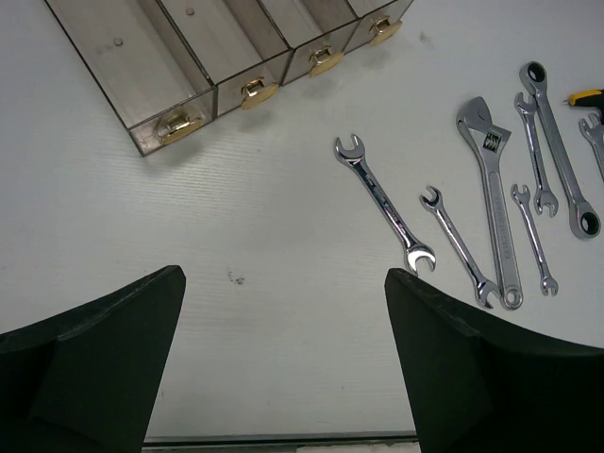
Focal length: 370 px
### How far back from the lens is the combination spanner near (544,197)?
approximately 43.7 centimetres

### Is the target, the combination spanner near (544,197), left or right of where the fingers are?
right

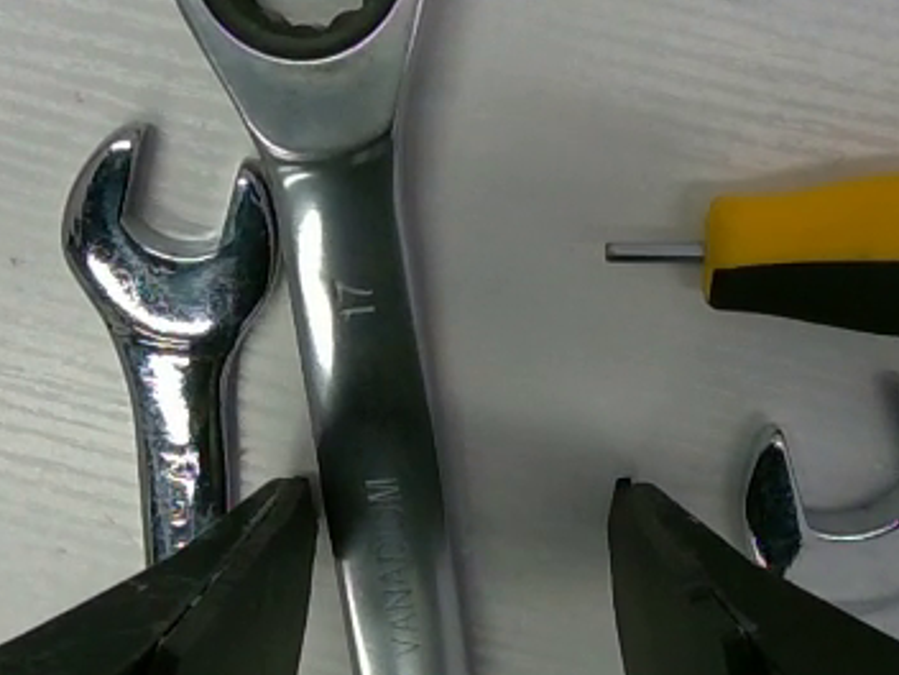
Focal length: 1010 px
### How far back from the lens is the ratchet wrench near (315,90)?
approximately 12.3 centimetres

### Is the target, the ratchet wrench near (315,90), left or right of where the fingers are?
left

